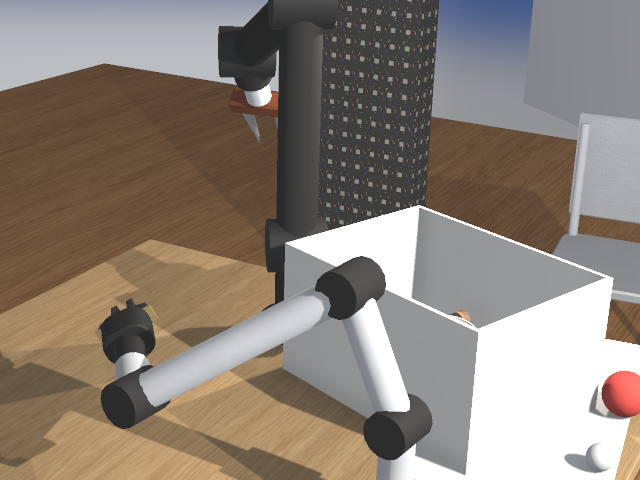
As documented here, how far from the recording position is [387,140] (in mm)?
4092

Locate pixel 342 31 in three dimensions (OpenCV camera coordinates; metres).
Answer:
(0.082, -0.763, 4.045)

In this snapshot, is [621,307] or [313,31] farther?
[621,307]

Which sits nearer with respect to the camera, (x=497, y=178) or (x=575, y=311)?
(x=575, y=311)

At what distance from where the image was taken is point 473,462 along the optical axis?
60.36 inches

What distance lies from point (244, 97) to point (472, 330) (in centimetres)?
84.5

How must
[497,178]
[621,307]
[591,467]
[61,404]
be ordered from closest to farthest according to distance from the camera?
1. [591,467]
2. [61,404]
3. [621,307]
4. [497,178]

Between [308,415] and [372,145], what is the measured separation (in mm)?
2545

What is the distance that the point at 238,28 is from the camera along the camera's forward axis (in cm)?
197.8

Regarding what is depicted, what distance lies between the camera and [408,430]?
1353mm

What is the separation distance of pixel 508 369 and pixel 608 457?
186mm

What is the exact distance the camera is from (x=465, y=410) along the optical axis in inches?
59.10

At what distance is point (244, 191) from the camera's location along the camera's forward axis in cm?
519.3

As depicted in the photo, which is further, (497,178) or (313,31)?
(497,178)

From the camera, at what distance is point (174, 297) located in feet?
6.747

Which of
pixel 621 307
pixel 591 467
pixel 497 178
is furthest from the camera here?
pixel 497 178

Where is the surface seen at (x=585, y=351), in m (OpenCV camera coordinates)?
(0.395, 0.166, 1.645)

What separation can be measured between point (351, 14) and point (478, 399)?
2.716m

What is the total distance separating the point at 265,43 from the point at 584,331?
705mm

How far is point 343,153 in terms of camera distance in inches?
165.39

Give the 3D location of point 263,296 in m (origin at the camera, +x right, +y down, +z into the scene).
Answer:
(-0.106, 0.106, 2.073)

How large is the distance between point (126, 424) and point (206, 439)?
8.57 inches

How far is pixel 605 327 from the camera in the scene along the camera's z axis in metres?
1.663
